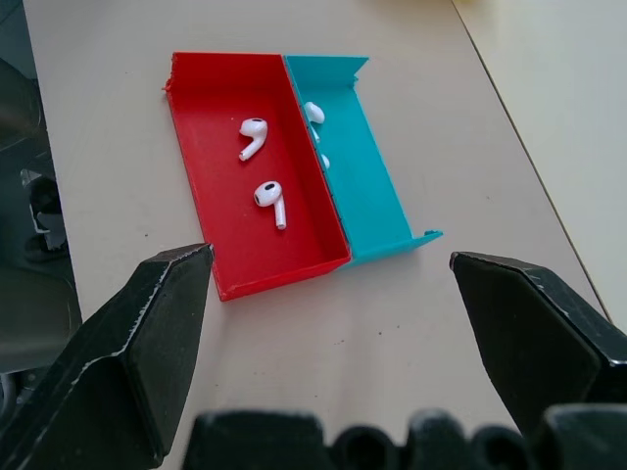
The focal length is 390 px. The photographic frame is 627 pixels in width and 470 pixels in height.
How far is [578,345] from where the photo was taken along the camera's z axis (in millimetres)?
61

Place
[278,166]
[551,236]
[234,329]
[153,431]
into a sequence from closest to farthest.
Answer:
[153,431]
[234,329]
[278,166]
[551,236]

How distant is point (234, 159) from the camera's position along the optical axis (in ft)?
0.824

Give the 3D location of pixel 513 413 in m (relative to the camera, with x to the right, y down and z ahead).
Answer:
(0.042, 0.037, 0.078)

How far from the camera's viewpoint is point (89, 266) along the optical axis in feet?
0.664

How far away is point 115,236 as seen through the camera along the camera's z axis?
0.212 meters

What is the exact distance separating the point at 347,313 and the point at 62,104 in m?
0.212

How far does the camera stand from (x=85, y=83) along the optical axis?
236mm

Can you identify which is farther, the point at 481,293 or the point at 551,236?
the point at 551,236

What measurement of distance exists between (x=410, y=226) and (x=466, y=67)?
0.217 metres

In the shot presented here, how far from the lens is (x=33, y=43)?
0.766ft

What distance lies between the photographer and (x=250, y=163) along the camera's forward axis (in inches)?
10.01

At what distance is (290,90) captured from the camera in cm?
25.2

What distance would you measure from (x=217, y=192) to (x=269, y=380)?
11.5cm

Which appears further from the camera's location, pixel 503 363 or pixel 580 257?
pixel 580 257

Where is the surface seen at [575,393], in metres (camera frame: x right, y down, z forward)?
(0.043, 0.026, 0.062)

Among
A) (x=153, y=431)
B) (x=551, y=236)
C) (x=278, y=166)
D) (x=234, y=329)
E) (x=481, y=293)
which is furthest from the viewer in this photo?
(x=551, y=236)

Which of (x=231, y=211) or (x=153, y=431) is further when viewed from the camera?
(x=231, y=211)

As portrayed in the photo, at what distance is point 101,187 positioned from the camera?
0.218 meters

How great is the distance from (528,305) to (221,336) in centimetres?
17.1

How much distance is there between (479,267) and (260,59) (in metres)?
0.213

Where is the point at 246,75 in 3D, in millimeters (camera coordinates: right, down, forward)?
(-41, -106, 257)

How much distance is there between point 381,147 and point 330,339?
0.506 ft
